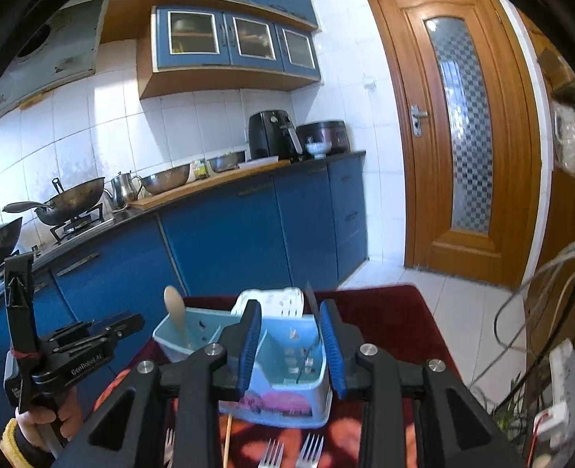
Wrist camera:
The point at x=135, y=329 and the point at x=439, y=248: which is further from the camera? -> The point at x=439, y=248.
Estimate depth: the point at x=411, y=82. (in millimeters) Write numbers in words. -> Nine hundred seventy-nine millimetres.
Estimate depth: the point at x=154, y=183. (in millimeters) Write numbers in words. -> Seven hundred twenty-seven millimetres.
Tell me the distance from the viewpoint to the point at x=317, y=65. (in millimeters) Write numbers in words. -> One thousand two hundred ninety-four millimetres.
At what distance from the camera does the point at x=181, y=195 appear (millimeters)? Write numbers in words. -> Six hundred thirty-six millimetres.
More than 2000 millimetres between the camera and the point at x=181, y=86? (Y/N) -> N.
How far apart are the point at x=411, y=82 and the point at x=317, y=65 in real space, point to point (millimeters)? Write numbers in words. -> Six hundred fifty-eight millimetres.
